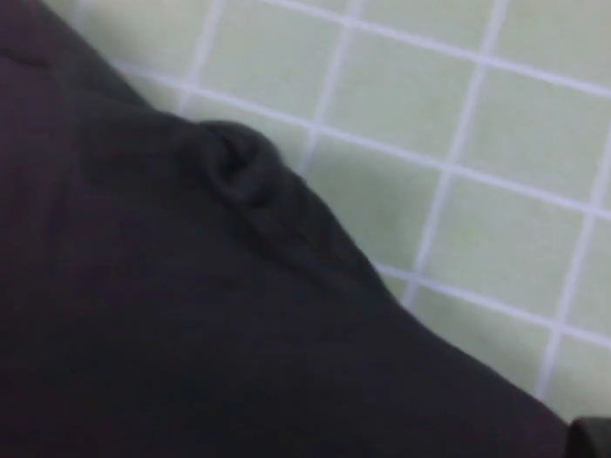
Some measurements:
Prompt: From where this photo was taken, how far away is point <559, 206> in inches? Round it.
Response: About 10 inches

Prompt: Can you estimate how far point <553, 200> is from point <150, 55> in inches? Round it.
Response: About 6 inches

Prompt: In terms of depth, which comes first from the camera: point <16, 0> or point <288, 318>?
Response: Point <288, 318>

Prompt: distance from camera to point <150, 55> in inches? Round it.
Response: About 11 inches

Prompt: What's the as-the-crow-flies distance from point <16, 0> to point <288, 318> in inches? Round it.
Response: About 6 inches

